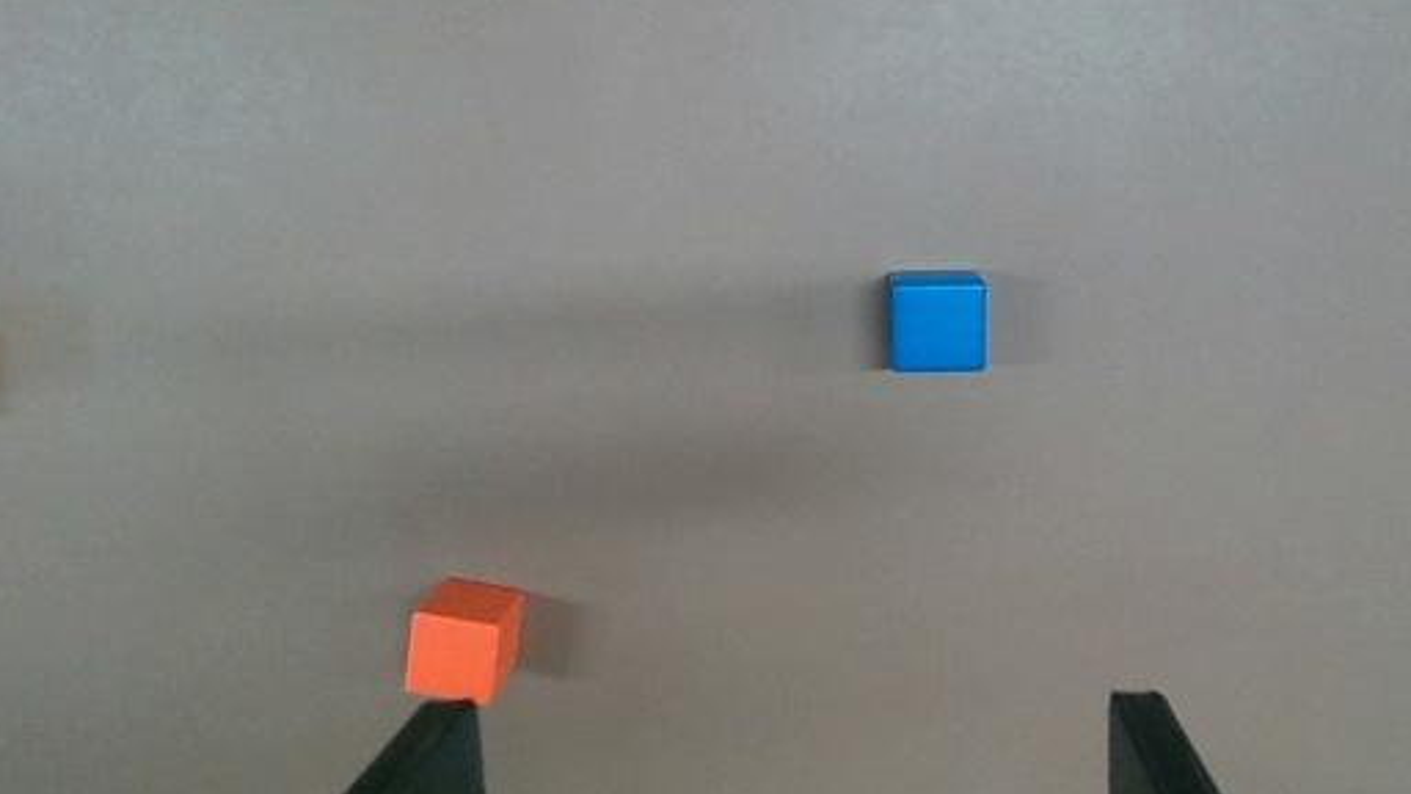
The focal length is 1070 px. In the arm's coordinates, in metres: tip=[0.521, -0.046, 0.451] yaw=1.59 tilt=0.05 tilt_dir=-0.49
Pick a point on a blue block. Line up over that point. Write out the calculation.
Blue block: pixel (935, 304)
Going straight down, the gripper lands at: (858, 302)
Error right in the picture ≈ 0.042 m
Error up in the picture ≈ 0.005 m
Picture right, in the arm's axes = (cos(yaw), sin(yaw)) = (cos(1.59), sin(1.59)) = (-0.019, 1.000)
Picture up, in the arm's axes = (-sin(yaw), cos(yaw)) = (-1.000, -0.019)
Move = error right × picture right + error up × picture up = 0.042 × (-0.019, 1.000) + 0.005 × (-1.000, -0.019) = (-0.006, 0.042) m
Goal = tip + move = (0.521, -0.046) + (-0.006, 0.042) = (0.515, -0.004) m
Distance to move = √((-0.006)² + 0.042²) = 0.042 m
Lined up before moving (within 0.02 m)? 0.042 ≥ 0.02, so no
